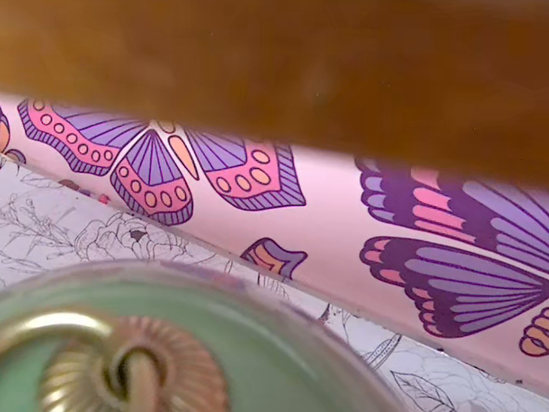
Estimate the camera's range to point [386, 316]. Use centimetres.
about 48.2 centimetres

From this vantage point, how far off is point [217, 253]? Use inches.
about 19.1 inches

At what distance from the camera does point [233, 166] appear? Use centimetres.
about 47.5 centimetres

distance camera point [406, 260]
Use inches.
about 18.1 inches

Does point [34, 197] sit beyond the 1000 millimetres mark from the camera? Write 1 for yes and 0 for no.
0

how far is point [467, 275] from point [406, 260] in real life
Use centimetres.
about 4.1 centimetres

